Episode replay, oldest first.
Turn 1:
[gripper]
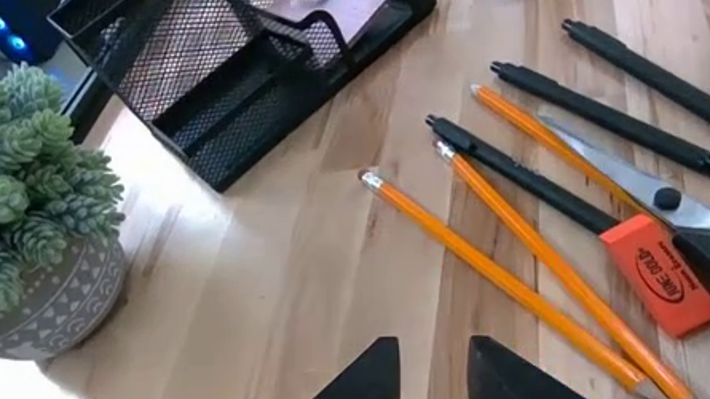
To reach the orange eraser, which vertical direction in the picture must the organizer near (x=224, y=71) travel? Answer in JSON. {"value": "down"}
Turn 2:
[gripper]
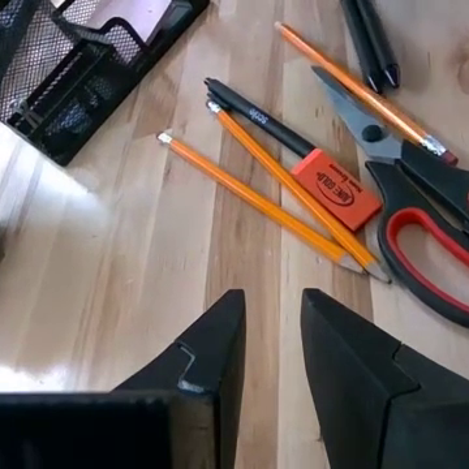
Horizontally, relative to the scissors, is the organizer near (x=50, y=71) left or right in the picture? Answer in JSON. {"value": "left"}
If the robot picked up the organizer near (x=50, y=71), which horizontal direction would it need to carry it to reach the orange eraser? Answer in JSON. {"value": "right"}
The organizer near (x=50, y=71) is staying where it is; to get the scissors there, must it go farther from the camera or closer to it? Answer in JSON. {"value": "farther"}
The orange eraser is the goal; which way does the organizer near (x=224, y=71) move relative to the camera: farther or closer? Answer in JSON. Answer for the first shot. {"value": "closer"}
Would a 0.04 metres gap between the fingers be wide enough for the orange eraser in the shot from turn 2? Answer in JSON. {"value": true}
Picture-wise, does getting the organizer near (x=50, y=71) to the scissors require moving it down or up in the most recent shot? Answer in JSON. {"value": "down"}
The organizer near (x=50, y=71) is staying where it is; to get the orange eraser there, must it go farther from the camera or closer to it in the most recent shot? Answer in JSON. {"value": "farther"}
